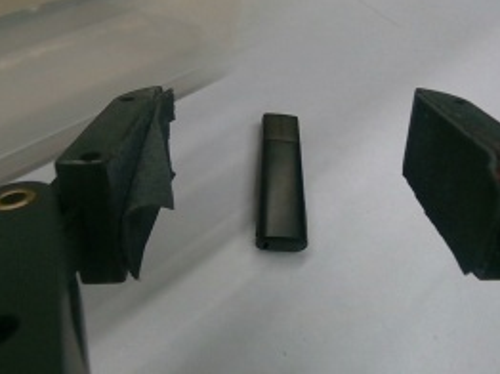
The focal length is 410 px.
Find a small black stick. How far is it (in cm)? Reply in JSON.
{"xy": [283, 182], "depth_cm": 15.5}
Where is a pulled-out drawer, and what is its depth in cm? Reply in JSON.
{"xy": [52, 39], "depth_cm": 19.7}
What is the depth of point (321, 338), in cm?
13.0
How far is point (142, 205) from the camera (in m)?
0.087
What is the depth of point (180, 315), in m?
0.128
